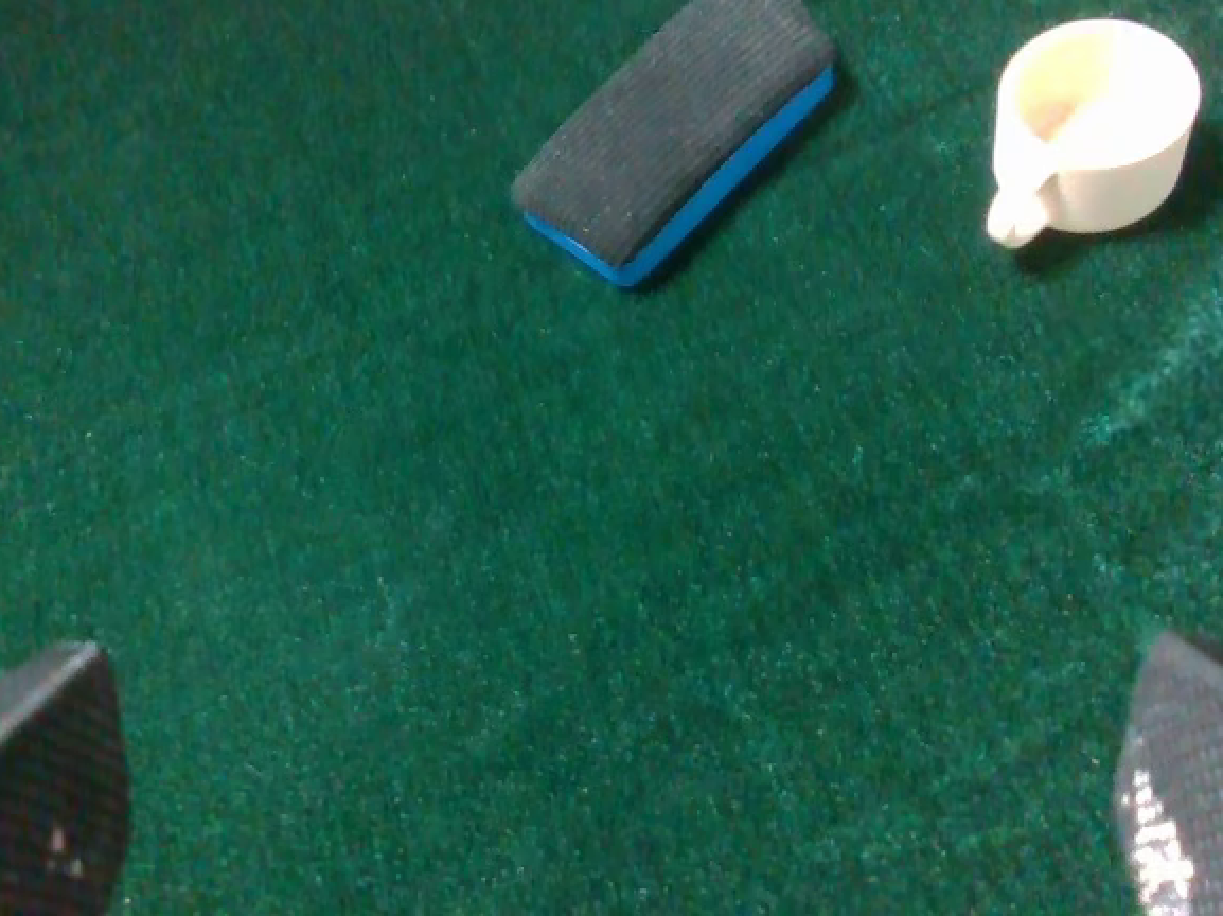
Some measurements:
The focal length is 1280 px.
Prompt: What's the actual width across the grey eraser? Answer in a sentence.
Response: A grasp on the grey eraser requires a jaw opening of about 5.7 centimetres.

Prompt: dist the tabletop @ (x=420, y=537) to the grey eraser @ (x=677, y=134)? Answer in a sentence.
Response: The 3D distance between the tabletop and the grey eraser comes to 15.0 centimetres.

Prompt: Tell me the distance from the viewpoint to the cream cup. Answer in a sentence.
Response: The z-distance from the camera to the cream cup is 39.1 centimetres.

